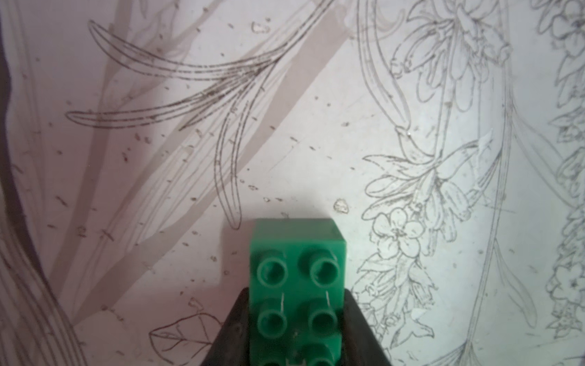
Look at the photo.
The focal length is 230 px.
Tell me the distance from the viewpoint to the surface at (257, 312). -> Approximately 8.0 cm.
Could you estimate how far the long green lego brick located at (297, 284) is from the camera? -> It's roughly 7.9 cm from the lens.
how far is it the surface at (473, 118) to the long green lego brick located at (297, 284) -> Roughly 9.0 cm in a straight line.
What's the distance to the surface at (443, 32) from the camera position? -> Estimated at 8.4 cm.
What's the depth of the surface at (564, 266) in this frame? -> That's 10.4 cm.
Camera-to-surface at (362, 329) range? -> 7.4 cm from the camera.
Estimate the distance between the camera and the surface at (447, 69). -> 8.6 cm or so.
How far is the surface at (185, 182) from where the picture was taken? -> 9.0 cm, roughly.
